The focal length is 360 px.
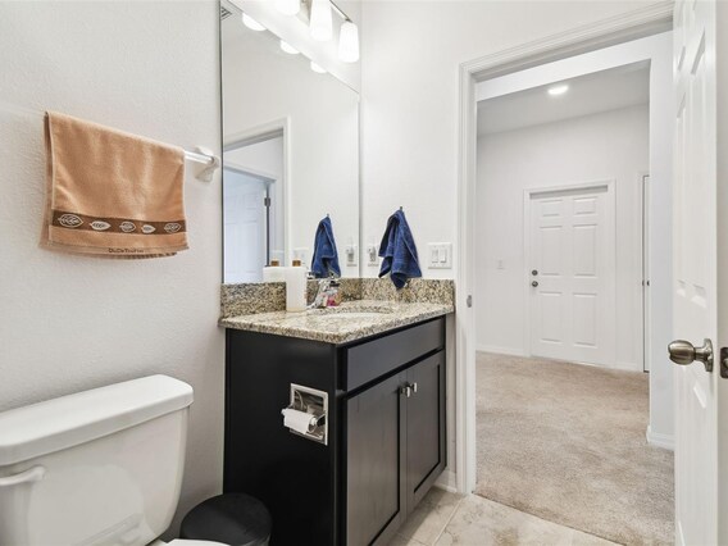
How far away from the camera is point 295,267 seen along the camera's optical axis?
5.24ft

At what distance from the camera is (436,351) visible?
5.40 ft

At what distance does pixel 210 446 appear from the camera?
1.33 m

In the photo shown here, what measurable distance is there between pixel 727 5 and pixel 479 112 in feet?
10.8

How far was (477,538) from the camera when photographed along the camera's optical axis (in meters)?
1.42

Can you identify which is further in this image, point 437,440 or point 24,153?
point 437,440

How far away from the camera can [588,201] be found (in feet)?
12.5

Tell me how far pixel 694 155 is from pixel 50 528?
1735 mm

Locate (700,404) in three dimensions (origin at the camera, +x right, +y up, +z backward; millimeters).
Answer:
(808, -315, -831)

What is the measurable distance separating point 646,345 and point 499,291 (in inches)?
60.5

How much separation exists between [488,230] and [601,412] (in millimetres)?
2416

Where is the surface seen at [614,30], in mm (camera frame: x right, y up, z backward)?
(1015, 982, -1416)

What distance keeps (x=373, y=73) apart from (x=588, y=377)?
3.28 metres

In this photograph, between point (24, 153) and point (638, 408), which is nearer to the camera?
point (24, 153)

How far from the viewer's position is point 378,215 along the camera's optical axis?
2016mm

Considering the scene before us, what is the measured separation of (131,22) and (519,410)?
2.99 metres

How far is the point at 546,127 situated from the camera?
3955 millimetres

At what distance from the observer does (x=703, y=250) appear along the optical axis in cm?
79

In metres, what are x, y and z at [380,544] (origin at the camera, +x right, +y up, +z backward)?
(0.06, -0.95, -1.26)

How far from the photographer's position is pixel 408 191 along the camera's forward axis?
1.90 meters

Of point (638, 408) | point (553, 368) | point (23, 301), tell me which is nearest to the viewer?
point (23, 301)

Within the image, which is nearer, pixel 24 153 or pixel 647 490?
pixel 24 153

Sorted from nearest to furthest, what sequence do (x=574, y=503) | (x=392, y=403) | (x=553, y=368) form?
1. (x=392, y=403)
2. (x=574, y=503)
3. (x=553, y=368)
